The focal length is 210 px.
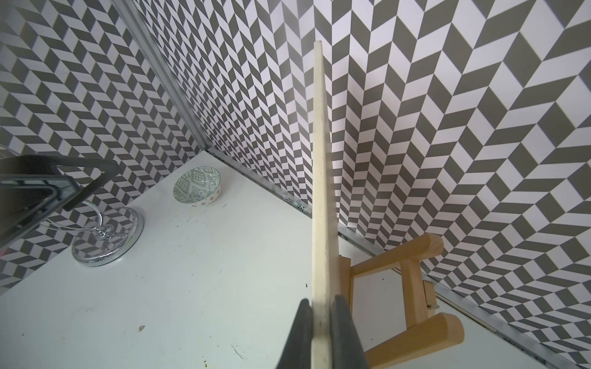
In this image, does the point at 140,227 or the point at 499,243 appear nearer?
the point at 499,243

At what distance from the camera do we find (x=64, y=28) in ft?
1.359

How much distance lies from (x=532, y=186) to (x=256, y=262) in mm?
463

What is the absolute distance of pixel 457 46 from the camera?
187 mm

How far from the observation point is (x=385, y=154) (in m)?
0.305

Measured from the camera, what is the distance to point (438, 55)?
0.650 ft

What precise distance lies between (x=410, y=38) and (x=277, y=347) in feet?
1.528

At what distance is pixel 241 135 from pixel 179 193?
0.237m

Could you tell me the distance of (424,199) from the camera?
1.038 feet

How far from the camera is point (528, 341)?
1.174 feet

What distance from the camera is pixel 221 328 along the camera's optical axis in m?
0.395

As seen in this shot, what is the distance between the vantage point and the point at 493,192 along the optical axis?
0.818 feet

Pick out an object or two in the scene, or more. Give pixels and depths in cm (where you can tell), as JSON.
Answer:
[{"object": "upright board", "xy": [319, 191]}, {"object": "small wooden easel stand", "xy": [412, 278]}, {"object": "patterned ceramic bowl", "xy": [198, 186], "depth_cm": 59.4}]

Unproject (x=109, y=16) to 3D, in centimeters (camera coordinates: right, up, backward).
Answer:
(-42.3, 35.0, -44.8)

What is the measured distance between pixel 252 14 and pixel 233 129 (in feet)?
0.906

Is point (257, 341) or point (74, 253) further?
point (74, 253)

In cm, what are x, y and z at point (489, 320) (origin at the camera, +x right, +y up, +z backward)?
(33.9, -22.4, -37.9)

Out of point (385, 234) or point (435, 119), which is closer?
point (435, 119)
